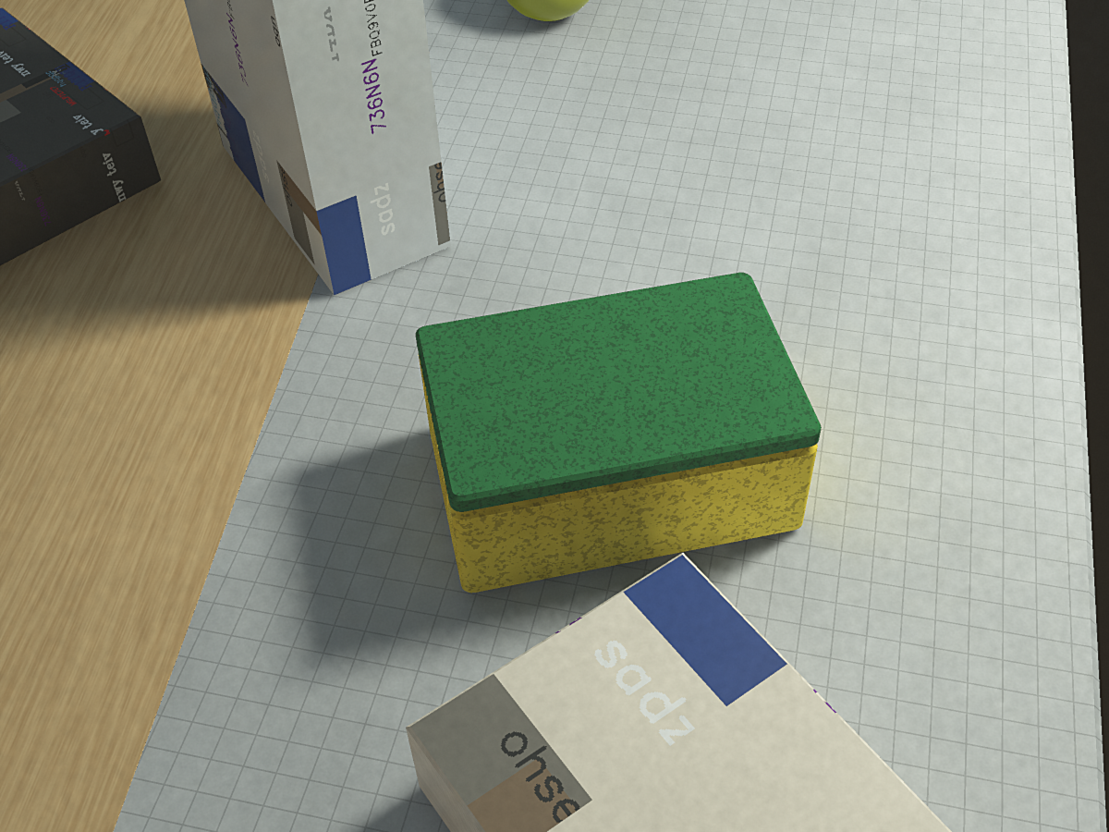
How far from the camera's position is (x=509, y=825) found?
0.261 m

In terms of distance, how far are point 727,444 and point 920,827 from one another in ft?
0.315

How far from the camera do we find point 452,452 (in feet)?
1.018

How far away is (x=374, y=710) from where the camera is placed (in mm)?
312

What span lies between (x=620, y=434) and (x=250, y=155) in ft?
0.599

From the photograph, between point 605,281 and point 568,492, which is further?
point 605,281

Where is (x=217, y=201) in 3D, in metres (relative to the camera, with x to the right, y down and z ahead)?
(-0.113, -0.072, 0.438)

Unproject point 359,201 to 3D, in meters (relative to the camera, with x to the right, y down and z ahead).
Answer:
(-0.057, -0.063, 0.386)

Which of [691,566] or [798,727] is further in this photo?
[691,566]

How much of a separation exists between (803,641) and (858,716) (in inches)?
0.91

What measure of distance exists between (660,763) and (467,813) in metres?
0.041

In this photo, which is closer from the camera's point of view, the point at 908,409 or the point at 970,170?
the point at 908,409

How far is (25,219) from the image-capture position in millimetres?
416

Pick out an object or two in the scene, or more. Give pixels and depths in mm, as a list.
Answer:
- sponge [615,430]: 314 mm

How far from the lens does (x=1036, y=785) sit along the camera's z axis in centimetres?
29.5

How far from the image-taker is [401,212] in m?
0.398

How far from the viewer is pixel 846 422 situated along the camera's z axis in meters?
0.367

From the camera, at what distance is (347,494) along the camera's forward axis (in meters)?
0.355
